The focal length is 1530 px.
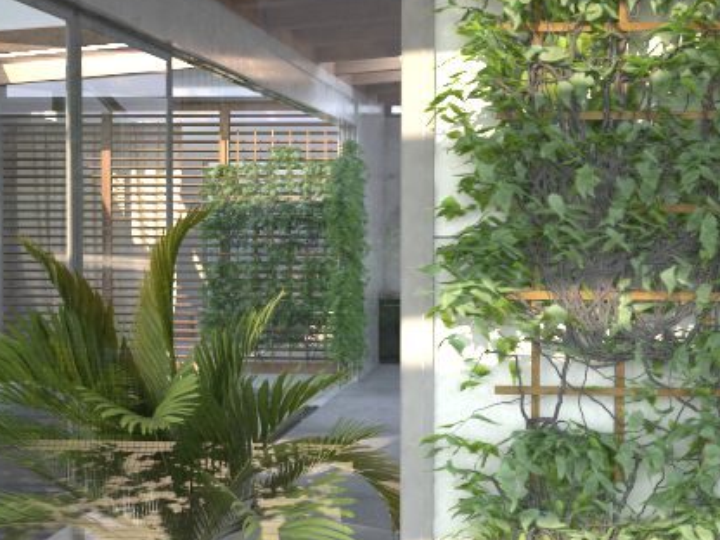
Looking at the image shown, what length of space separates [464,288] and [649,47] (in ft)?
2.44

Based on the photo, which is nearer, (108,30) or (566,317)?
(566,317)

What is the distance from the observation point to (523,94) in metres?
3.61

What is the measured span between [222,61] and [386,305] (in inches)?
28.9

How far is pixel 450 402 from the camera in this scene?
12.4 ft

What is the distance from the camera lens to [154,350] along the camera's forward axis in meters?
3.90

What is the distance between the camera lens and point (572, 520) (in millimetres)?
3508

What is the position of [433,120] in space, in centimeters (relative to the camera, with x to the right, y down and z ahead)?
(18, -37, 375)

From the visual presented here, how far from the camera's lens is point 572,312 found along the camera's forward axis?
11.8 feet

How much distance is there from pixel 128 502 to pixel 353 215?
3.05 ft

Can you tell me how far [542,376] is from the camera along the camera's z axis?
3755mm

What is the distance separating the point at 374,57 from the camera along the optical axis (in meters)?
3.80

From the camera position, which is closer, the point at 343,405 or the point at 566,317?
the point at 566,317

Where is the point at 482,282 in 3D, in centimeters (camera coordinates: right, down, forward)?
(28, 3, 354)

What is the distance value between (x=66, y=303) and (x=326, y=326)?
0.67 metres

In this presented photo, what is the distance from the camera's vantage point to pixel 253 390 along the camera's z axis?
12.7ft

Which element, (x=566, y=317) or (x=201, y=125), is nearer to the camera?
(x=566, y=317)

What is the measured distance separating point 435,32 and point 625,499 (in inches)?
48.0

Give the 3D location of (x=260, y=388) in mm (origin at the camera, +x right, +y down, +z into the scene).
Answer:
(-249, 298, 3866)

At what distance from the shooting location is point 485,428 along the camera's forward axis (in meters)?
3.78

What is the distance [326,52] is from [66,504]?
132 centimetres
